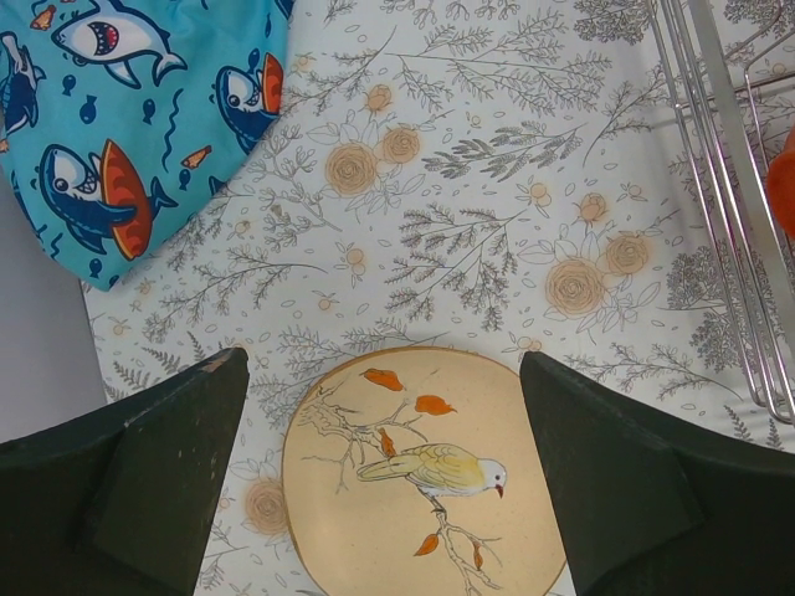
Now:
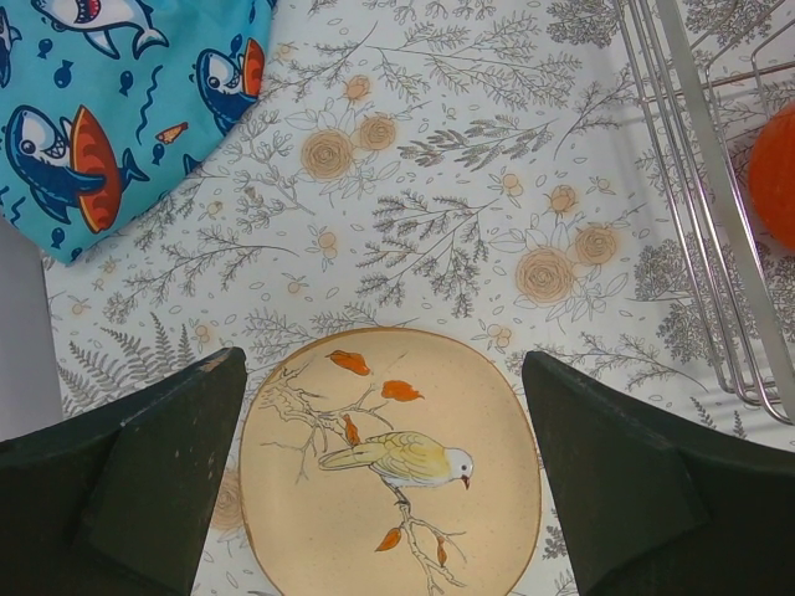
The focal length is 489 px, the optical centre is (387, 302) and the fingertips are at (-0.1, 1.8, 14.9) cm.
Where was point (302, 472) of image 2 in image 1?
[342, 483]
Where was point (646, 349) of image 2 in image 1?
[679, 358]
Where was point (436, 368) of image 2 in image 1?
[468, 383]
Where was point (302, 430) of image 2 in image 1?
[340, 443]
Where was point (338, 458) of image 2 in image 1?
[375, 470]
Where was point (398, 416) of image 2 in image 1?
[432, 429]
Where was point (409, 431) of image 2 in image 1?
[443, 443]
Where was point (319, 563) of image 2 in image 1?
[361, 566]
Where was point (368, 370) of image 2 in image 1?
[401, 386]
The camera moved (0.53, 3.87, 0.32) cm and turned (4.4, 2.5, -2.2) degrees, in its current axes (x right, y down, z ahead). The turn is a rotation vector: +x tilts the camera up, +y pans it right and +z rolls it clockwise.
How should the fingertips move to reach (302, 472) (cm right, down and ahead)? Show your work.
Same point in image 1: (342, 483)
Lens distortion: small
With the camera's turn undone = (342, 483) rotated by (-4.4, -2.5, 2.2) degrees = (311, 526)
Parallax in y = 526 − 472 = 54 px
Pixels from centre = 526 − 302 = 224 px
Depth = (focal length × move down − pixels from centre × move ahead) / parallax = (489 × 3.87 − 224 × 0.32) / 54 = (1892.43 − 71.68) / 54 = 1820.75 / 54 = 33.7 cm
Right of the camera = (x − centre x) × depth / focal length = (302 − 387) × 33.7 / 489 = -5.9 cm
Down from the camera = (y − centre y) × depth / focal length = (472 − 302) × 33.7 / 489 = 11.7 cm
Offset = (right, down, depth) − fingertips = (-5.9, 11.7, 33.7) − (-0.1, 1.8, 14.9) = (-5.8, 9.9, 18.8) cm
Is that point where the fingertips would close? no
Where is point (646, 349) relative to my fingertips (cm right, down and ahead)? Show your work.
Same point in image 1: (679, 358)
Lens distortion: small
With the camera's turn undone = (679, 358) rotated by (-4.4, -2.5, 2.2) degrees = (651, 405)
Parallax in y = 405 − 349 = 56 px
Pixels from centre = 405 − 302 = 103 px
Depth = (focal length × move down − pixels from centre × move ahead) / parallax = (489 × 3.87 − 103 × 0.32) / 56 = (1892.43 − 32.96) / 56 = 1859.47 / 56 = 33.2 cm
Right of the camera ≈ 17.8 cm
Down from the camera ≈ 3.2 cm
Offset = (right, down, depth) − fingertips = (17.8, 3.2, 33.2) − (-0.1, 1.8, 14.9) = (17.9, 1.4, 18.3) cm
Is that point where the fingertips would close? no
